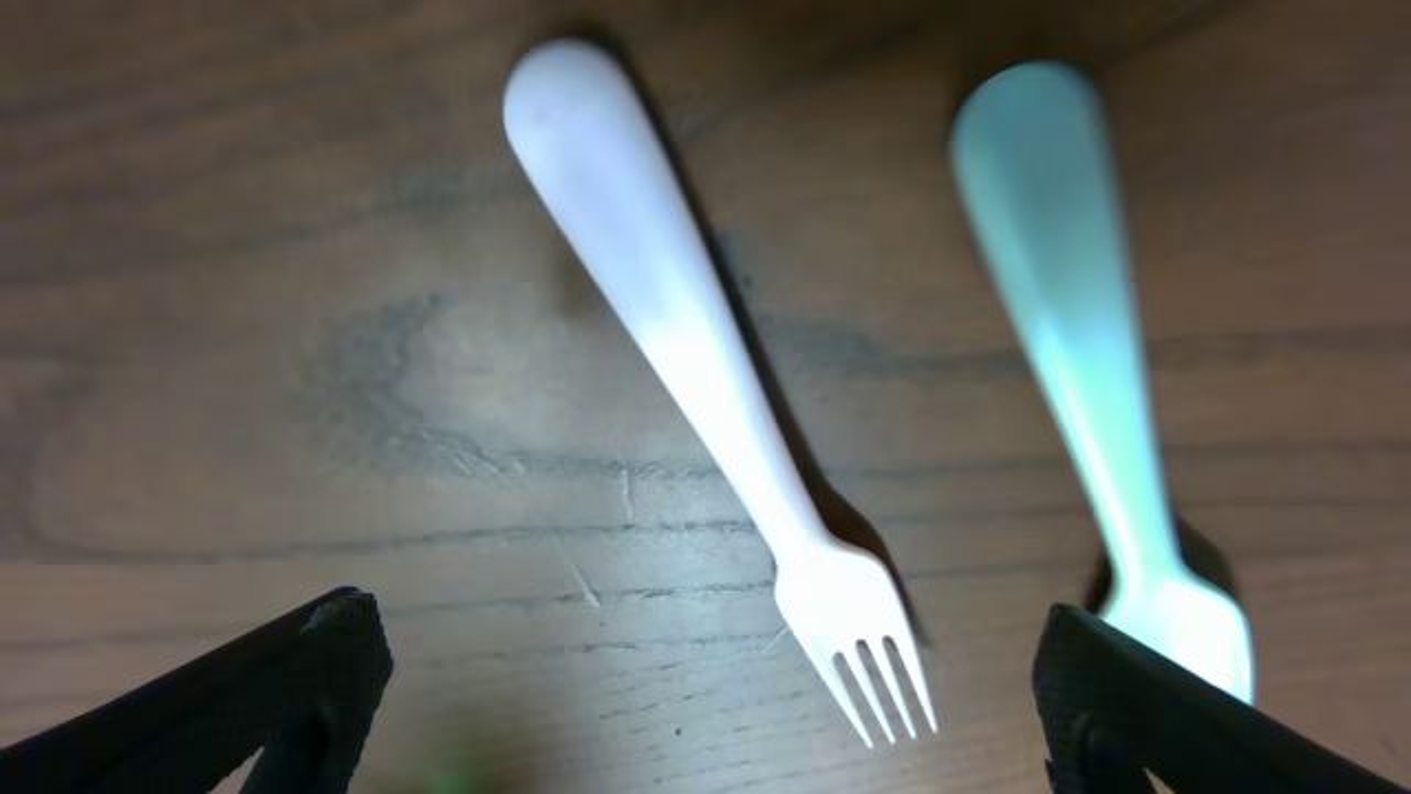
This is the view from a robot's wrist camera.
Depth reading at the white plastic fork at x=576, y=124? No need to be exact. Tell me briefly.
Around 12 centimeters.

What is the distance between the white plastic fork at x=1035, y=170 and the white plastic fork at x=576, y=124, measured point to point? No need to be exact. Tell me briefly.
8 centimeters or so.

